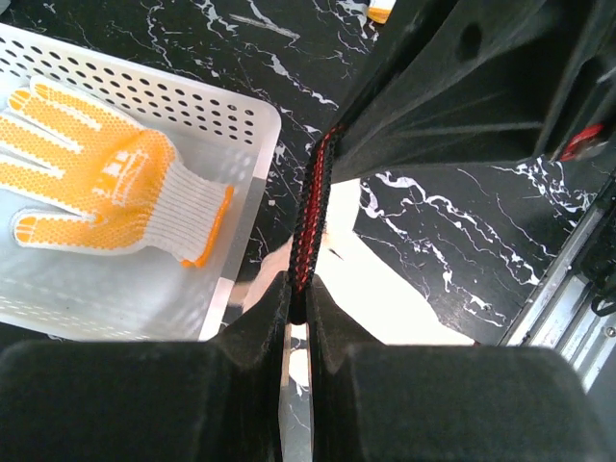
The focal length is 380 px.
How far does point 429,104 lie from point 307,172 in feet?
0.156

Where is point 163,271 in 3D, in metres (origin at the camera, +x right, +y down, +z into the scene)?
(-0.124, 0.034, 0.339)

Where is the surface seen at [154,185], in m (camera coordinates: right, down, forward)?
(-0.129, -0.043, 0.333)

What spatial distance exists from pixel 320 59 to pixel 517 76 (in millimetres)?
336

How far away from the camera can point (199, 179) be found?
1.111ft

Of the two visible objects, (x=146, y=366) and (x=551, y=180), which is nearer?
(x=146, y=366)

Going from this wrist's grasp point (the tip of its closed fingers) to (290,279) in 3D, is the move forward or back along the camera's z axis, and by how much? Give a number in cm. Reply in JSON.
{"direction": "back", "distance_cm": 1.9}

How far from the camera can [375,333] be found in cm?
35.1

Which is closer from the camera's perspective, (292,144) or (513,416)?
(513,416)

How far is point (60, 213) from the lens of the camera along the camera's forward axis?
0.327m

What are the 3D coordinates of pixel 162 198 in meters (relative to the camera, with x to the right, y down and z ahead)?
(-0.122, -0.031, 0.331)

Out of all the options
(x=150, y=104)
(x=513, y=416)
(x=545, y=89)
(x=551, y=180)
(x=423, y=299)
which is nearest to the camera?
(x=513, y=416)

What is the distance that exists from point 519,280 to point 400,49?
0.349 m

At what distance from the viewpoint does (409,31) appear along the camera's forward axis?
110mm

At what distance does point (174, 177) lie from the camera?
0.332 metres

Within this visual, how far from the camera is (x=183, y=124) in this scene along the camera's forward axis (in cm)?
35.8

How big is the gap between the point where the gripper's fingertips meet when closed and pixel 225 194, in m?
0.211

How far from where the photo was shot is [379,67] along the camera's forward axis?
0.121 m

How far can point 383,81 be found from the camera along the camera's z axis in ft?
0.407

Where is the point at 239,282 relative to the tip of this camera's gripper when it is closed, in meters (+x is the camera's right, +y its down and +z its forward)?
(-0.056, 0.026, 0.199)

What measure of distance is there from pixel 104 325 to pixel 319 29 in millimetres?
378

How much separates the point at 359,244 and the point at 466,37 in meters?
0.276

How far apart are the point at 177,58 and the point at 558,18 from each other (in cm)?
38.4

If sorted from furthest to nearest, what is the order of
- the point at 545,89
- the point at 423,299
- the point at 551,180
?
1. the point at 551,180
2. the point at 423,299
3. the point at 545,89

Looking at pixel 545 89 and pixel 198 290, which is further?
pixel 198 290

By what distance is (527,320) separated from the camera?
376 mm

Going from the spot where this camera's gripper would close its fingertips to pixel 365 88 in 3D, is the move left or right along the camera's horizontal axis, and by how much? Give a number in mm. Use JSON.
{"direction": "right", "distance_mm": 23}
